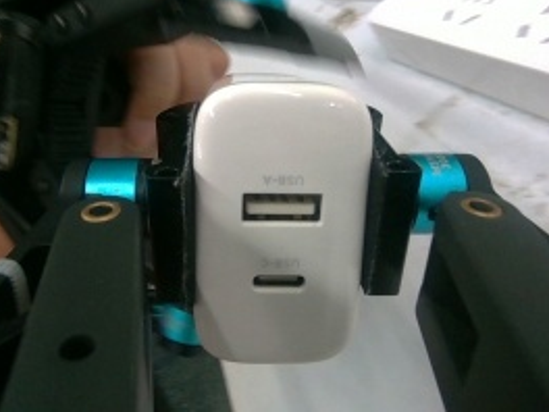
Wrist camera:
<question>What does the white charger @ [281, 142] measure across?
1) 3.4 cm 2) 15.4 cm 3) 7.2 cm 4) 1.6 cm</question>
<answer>1) 3.4 cm</answer>
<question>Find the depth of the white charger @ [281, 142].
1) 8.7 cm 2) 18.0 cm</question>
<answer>1) 8.7 cm</answer>
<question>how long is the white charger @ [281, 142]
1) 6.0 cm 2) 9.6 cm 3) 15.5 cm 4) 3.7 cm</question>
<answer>1) 6.0 cm</answer>
